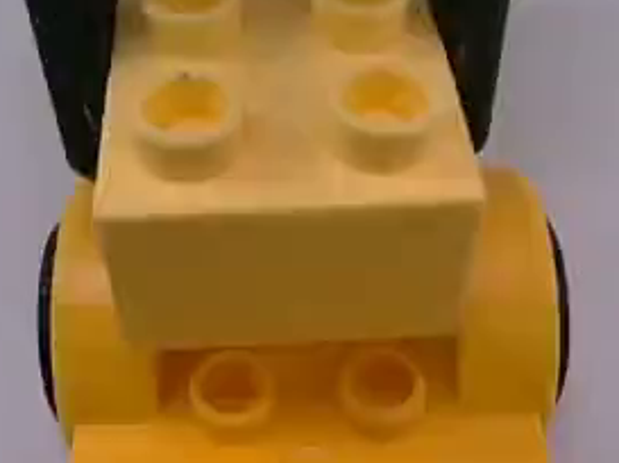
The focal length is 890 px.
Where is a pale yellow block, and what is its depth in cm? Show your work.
Pixel: (289, 187)
Edges: (101, 162), (470, 147)
Apparent span = √((470 − 101)² + (162 − 147)²) = 369 px
Physical span ≈ 3.2 cm
Distance from the camera = focal length × physical span ÷ apparent span = 890 × 3.2 ÷ 369 = 7.7 cm
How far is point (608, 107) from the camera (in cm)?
16.2
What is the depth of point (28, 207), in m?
0.148
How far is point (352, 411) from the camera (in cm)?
9.5
